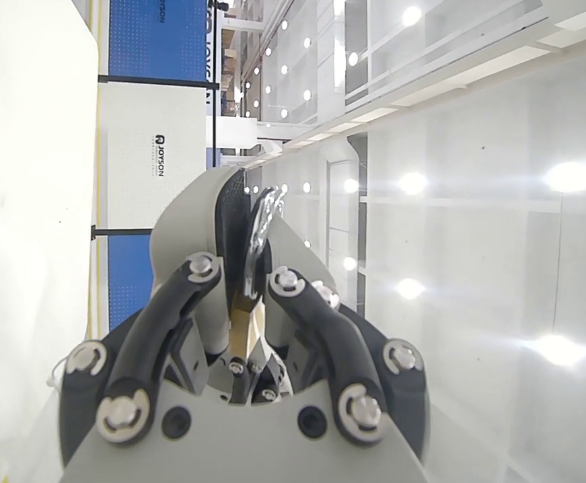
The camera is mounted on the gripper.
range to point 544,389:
4.33 m
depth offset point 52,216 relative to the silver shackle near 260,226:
0.29 m
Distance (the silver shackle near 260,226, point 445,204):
5.39 m
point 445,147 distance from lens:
4.96 m
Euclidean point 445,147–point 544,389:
3.37 m
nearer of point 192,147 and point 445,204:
point 192,147
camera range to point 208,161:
3.06 m
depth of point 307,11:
6.00 m
